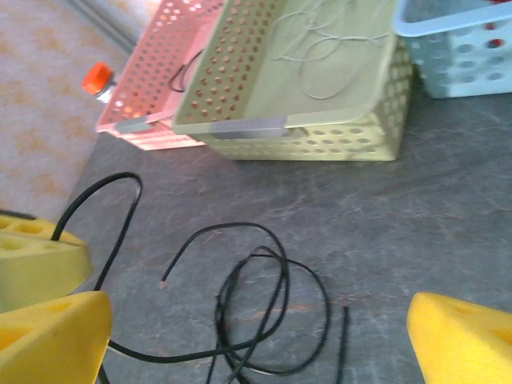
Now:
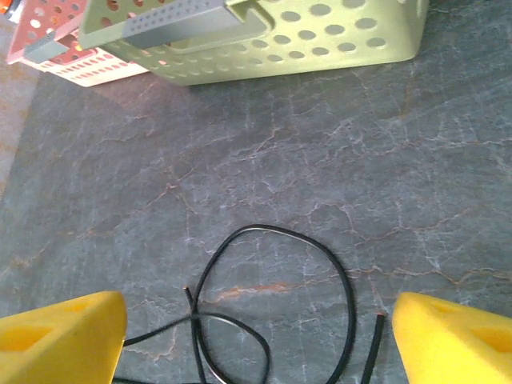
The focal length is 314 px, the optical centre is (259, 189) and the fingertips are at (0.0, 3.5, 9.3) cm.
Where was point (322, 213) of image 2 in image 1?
[333, 256]
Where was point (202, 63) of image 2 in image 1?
[252, 148]
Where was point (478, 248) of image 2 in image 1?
[431, 280]
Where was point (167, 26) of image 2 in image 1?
[243, 131]
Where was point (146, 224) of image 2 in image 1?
[194, 260]
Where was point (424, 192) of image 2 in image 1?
[399, 244]
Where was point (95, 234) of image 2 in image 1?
[146, 267]
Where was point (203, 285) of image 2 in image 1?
[240, 307]
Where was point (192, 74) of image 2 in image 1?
[243, 153]
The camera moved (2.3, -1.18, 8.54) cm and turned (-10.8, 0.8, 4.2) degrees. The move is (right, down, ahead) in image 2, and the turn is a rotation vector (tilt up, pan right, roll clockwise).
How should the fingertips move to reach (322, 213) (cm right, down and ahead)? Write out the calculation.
In image 1: (333, 256)
Lens distortion: small
Without the rotation = (333, 256) rotated by (10.8, -0.8, -4.2) degrees = (329, 190)
Parallax in y = 190 - 213 = -23 px
Pixels from centre = 190 - 189 = 1 px
Depth = (focal length · move down - pixels from centre · move ahead) / parallax = (314 · (-1.18) - 1 · 8.54) / (-23) = (-370.52 - 8.54) / (-23) = -379.06 / (-23) = 16.5 cm
Right of the camera = (x - centre x) · depth / focal length = (322 - 259) · 16.5 / 314 = 3.3 cm
Down from the camera = (y - centre y) · depth / focal length = (213 - 189) · 16.5 / 314 = 1.3 cm
From the fingertips = (right, down, depth) - fingertips = (3.3, 1.3, 16.5) - (0.0, 3.5, 9.3) = (3.3, -2.2, 7.2) cm
If I closed now, would that point be between the fingertips? no
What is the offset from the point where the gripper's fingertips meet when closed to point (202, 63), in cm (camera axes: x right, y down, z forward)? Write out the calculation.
In image 1: (252, 148)
Lens distortion: small
Without the rotation = (252, 148) rotated by (10.8, -0.8, -4.2) degrees = (242, 86)
Parallax in x = 242 - 202 = 40 px
Pixels from centre = 242 - 259 = -17 px
Depth = (focal length · move right - pixels from centre · move ahead) / parallax = (314 · 2.3 - (-17) · 8.54) / 40 = (722.2 - (-145.18)) / 40 = 867.38 / 40 = 21.7 cm
Right of the camera = (x - centre x) · depth / focal length = (202 - 259) · 21.7 / 314 = -3.9 cm
Down from the camera = (y - centre y) · depth / focal length = (63 - 189) · 21.7 / 314 = -8.7 cm
From the fingertips = (right, down, depth) - fingertips = (-3.9, -8.7, 21.7) - (0.0, 3.5, 9.3) = (-3.9, -12.2, 12.4) cm
If I closed now, would that point be between the fingertips? no
